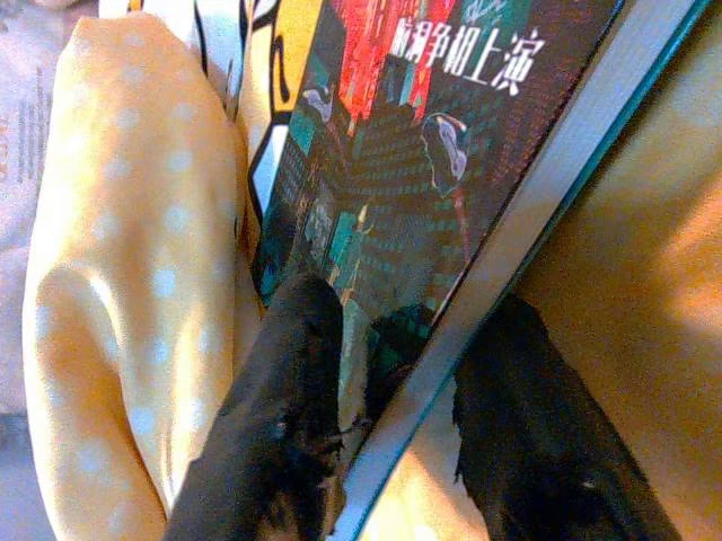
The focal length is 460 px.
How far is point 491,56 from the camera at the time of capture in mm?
77

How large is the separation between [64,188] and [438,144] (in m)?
0.16

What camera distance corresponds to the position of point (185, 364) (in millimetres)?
167

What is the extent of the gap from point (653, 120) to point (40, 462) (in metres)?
0.20

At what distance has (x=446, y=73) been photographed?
0.09 metres

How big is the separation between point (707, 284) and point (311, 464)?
0.07 m

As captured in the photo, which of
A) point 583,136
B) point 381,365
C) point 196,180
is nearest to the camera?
point 583,136

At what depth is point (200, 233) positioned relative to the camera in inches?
7.11

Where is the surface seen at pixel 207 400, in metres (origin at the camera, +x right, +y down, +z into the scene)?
(-0.055, 0.049, 0.166)

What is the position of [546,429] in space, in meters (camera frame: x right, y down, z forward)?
(0.026, 0.023, 0.064)

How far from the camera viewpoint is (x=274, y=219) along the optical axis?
0.622 feet

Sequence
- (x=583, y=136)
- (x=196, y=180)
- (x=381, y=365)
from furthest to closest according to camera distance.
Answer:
(x=196, y=180) > (x=381, y=365) > (x=583, y=136)

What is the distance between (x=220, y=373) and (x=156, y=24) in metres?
0.18

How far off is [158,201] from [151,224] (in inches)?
0.41

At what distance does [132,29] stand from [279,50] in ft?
0.27

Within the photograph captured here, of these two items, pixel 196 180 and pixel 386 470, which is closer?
pixel 386 470

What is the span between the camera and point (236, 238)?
196 mm

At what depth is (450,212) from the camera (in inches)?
3.11

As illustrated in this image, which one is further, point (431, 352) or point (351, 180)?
point (351, 180)

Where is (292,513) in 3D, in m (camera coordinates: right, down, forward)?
(-0.008, 0.032, 0.060)

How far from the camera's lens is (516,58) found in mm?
71

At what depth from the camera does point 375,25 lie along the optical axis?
0.13 metres

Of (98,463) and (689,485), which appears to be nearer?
(689,485)
